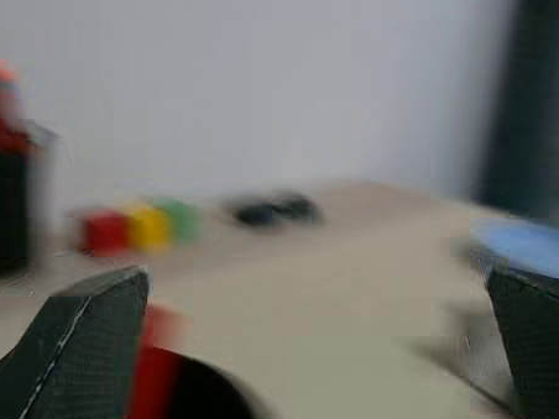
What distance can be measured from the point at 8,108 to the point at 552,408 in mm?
471

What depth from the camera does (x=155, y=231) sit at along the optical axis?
546mm

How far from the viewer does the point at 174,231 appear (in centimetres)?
56.8

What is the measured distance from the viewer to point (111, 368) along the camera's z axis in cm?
7.9

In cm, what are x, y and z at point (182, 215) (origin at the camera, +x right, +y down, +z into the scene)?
(-11.4, 0.8, 57.3)

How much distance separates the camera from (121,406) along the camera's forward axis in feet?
0.274

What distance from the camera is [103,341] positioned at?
0.076m

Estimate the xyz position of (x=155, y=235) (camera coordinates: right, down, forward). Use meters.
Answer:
(-0.140, 0.030, 0.548)

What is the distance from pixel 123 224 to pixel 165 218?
0.052m

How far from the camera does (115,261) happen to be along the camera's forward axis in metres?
0.506

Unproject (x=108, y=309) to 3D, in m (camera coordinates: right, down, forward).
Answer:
(-0.028, 0.017, 0.079)

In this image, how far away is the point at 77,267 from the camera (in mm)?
486

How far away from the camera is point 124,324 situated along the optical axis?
8.7 cm

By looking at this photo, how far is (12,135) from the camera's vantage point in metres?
0.428
